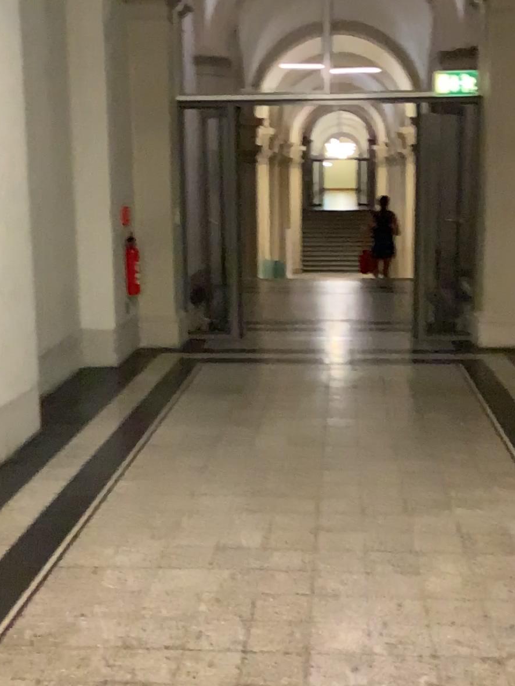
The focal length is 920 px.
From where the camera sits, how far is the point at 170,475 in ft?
15.2

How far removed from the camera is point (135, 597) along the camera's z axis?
11.0 ft

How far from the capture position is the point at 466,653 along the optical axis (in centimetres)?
293

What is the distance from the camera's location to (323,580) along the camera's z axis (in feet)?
11.4

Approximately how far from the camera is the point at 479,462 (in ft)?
15.7

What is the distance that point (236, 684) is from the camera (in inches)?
110

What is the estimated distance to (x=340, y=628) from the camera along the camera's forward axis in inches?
123

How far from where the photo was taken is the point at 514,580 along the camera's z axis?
3.42 meters

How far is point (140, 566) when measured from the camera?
3.61m
